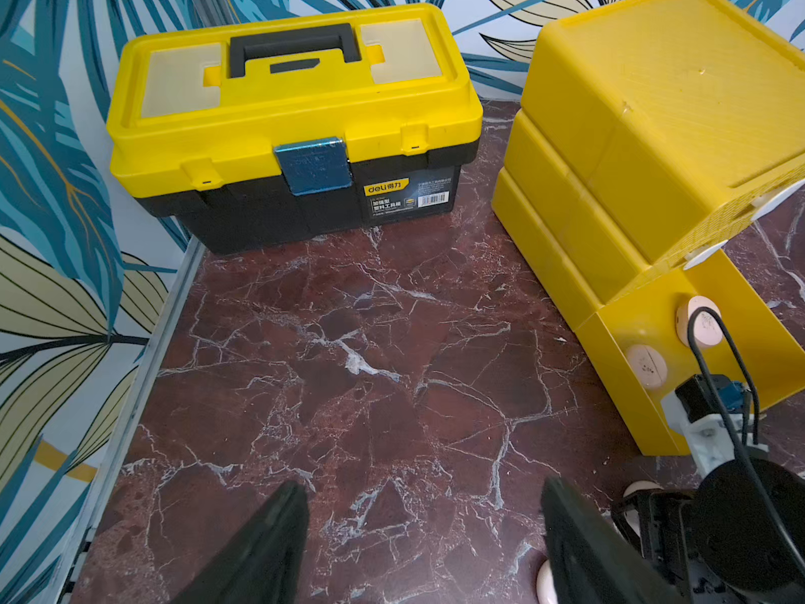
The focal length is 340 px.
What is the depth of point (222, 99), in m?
0.31
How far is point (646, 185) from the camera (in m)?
0.25
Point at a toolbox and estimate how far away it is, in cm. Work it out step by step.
Location: (296, 114)
Endpoints: (113, 154), (482, 107)
Span in the image = √((482 - 113)² + (154 - 107)²) = 372 px
True span ≈ 34.7 cm
Distance from the camera = focal length × true span / span in the image = 340 × 34.7 / 372 = 31.7 cm
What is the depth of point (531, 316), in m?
0.42
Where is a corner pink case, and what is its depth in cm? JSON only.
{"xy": [647, 366], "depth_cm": 37.5}
